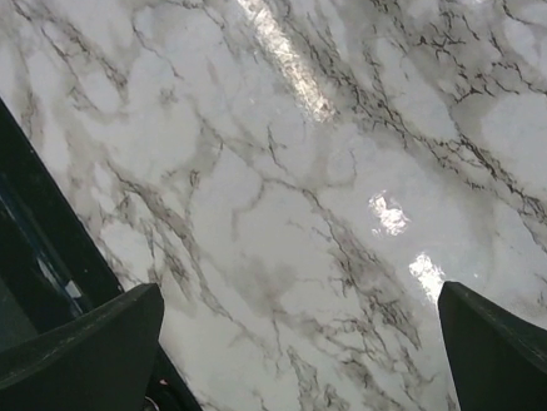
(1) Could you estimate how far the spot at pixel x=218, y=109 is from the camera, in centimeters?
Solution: 35.2 cm
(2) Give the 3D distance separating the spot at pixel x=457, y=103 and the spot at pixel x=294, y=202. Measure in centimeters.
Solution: 12.6 cm
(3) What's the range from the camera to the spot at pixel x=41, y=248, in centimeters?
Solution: 46.5 cm
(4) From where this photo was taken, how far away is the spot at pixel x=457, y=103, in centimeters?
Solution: 28.4 cm
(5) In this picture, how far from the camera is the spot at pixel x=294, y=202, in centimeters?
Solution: 34.5 cm
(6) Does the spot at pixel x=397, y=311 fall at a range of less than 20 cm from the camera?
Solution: nope
